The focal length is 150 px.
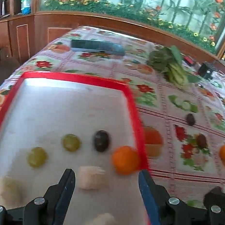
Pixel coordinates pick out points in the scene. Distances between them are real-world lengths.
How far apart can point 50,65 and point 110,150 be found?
0.805ft

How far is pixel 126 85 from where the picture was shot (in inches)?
10.72

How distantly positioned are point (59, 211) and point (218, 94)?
23.59 inches

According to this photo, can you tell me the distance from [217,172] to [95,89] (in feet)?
0.937

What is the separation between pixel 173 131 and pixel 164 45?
1166 millimetres

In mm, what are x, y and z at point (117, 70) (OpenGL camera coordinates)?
(12, 105, -363)

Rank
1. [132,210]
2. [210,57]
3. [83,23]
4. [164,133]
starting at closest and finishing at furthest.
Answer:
1. [132,210]
2. [164,133]
3. [83,23]
4. [210,57]

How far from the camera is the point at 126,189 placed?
165mm

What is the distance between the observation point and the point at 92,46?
418 mm

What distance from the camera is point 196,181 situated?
19.6cm

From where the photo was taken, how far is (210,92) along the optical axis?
443mm

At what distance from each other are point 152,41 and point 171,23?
0.899ft

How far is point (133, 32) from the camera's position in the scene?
111.7 cm

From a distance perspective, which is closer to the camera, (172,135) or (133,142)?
(133,142)

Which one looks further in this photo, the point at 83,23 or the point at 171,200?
the point at 83,23

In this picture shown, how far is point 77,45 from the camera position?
39.9cm

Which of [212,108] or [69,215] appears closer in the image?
[69,215]

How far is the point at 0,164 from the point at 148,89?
1.052 feet

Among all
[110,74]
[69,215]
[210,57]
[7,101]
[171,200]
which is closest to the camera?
[171,200]

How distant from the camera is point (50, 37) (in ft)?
3.765

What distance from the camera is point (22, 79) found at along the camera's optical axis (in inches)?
9.06

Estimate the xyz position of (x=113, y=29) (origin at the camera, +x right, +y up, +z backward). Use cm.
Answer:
(1.8, 69.5, -111.2)

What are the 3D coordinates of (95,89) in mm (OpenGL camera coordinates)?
(-31, 44, -278)
